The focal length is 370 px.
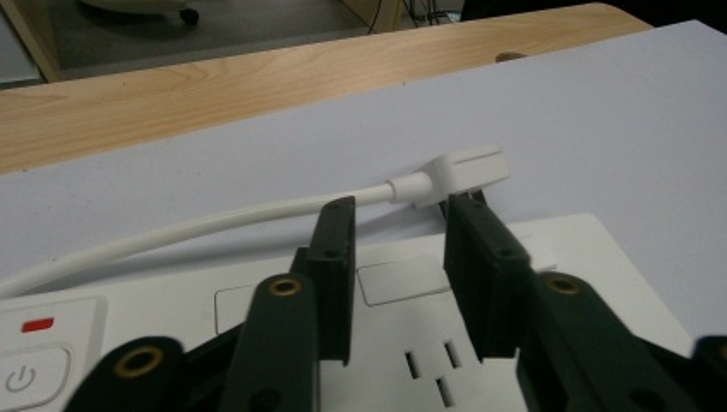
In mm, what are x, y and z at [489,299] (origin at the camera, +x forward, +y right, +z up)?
(73, 25, -18)

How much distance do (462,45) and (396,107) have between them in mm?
158

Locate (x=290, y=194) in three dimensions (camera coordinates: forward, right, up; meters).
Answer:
(0.172, -0.033, 0.005)

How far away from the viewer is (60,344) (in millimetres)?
95

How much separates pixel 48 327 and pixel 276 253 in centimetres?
7.4

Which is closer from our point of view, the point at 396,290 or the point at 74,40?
the point at 396,290

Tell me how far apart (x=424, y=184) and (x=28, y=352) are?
133mm

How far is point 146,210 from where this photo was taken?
6.12 inches

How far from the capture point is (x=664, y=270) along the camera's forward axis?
0.175 m

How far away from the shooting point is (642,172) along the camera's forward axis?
222 millimetres

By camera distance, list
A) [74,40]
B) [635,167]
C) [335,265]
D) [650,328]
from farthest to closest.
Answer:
[74,40] > [635,167] > [650,328] > [335,265]

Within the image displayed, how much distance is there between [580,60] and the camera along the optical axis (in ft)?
1.011

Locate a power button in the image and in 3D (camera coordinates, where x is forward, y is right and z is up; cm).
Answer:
(26, 378), at (8.9, -8.1, -4.2)

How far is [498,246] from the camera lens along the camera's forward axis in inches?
2.95

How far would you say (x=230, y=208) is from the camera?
0.532ft

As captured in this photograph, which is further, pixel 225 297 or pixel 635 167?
pixel 635 167

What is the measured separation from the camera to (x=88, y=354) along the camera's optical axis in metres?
0.095

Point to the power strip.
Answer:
[600,284]

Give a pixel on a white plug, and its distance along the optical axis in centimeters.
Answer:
[460,170], 14.8 centimeters

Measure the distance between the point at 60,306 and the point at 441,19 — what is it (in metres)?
1.906
